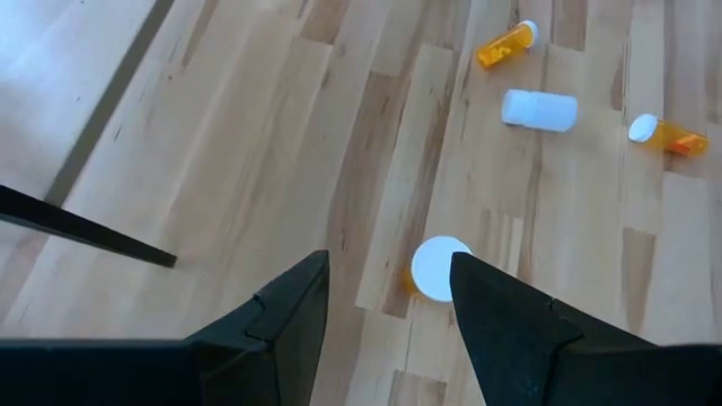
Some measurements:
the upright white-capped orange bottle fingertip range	0.151 m
